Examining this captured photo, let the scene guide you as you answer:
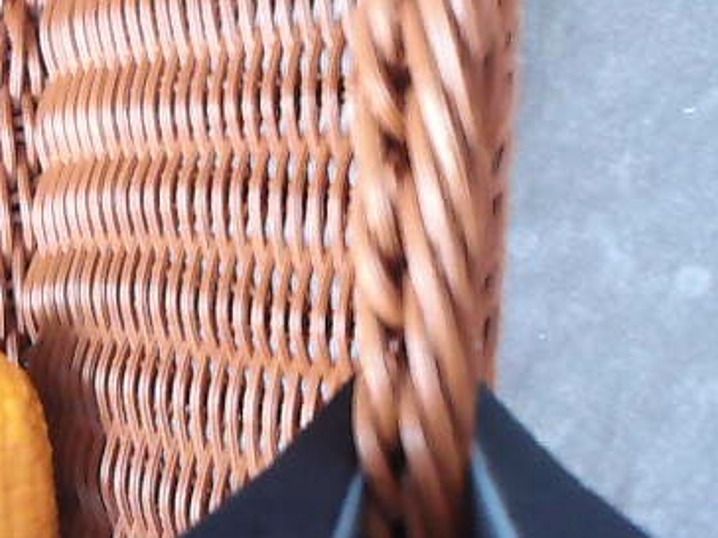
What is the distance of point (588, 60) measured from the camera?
32.1cm

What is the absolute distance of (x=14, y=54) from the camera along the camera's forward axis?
25.4 centimetres

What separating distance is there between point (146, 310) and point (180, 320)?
0.044 ft

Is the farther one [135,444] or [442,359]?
[135,444]

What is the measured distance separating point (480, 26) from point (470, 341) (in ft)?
0.118

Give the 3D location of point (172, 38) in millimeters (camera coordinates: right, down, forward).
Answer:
(-46, -57, 220)

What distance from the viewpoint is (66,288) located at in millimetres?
240

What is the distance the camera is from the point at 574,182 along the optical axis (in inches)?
12.39

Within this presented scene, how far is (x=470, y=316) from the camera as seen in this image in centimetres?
10.1

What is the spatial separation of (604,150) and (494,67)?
0.221 meters

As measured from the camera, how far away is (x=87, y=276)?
9.20 inches

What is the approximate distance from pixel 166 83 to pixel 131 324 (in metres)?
0.059

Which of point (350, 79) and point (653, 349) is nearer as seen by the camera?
point (350, 79)

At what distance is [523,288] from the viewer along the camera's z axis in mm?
317

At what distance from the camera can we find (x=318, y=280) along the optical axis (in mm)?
181

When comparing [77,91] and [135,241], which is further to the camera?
[77,91]

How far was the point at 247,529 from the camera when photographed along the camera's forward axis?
0.085 m

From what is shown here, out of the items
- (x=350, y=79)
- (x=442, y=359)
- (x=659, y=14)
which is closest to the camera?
(x=442, y=359)

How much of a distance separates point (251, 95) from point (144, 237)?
4.6cm

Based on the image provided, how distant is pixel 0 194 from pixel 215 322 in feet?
0.308

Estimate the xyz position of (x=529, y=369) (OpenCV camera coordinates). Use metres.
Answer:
(0.060, 0.035, 0.310)

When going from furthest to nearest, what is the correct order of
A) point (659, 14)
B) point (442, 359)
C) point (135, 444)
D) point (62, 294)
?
point (659, 14), point (62, 294), point (135, 444), point (442, 359)

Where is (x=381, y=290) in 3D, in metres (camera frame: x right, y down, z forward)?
(0.003, 0.002, 0.100)
